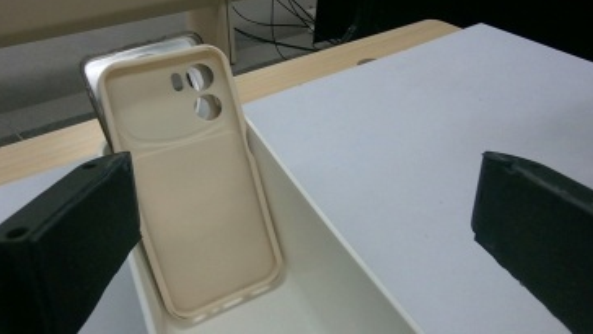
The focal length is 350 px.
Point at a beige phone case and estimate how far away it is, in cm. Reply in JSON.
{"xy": [168, 93], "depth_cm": 23.1}
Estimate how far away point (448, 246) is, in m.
0.276
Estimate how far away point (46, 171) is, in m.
0.342
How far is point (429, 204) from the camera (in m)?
0.309
